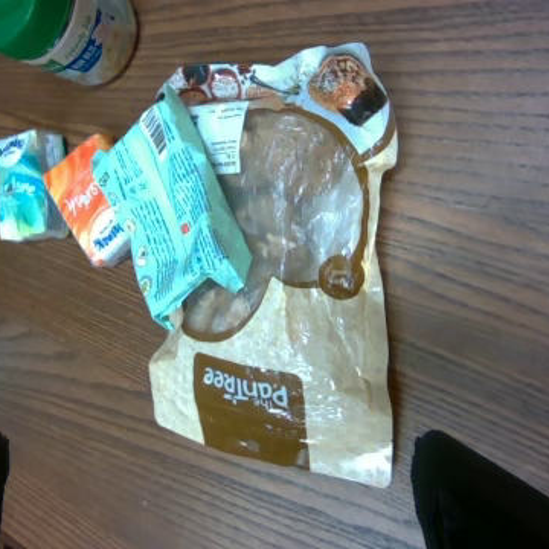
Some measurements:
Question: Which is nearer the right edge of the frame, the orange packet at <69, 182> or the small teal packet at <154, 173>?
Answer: the small teal packet

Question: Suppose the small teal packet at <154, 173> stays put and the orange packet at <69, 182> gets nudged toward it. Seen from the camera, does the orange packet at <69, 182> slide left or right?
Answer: right

